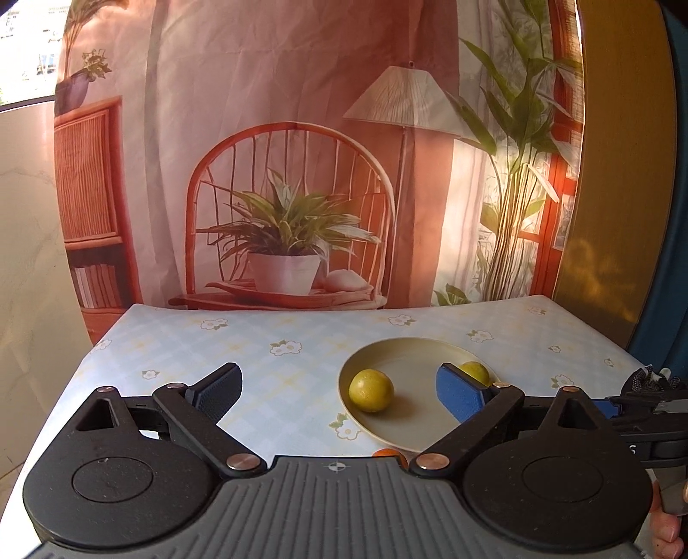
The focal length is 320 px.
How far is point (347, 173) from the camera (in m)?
0.561
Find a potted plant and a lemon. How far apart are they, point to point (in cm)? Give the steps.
Potted plant: at (285, 235), depth ≈ 59.7 cm
Lemon: at (371, 389), depth ≈ 31.5 cm
Gap across the image ≈ 24.3 cm
Depth gap = 59.7 - 31.5 = 28.2 cm
Distance = √(gap across the image² + depth gap²) = √(24.3² + 28.2²) = 37.2 cm
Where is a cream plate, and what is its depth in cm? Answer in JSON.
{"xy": [414, 422], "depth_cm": 32.0}
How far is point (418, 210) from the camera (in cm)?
61.7
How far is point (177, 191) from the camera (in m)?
0.532
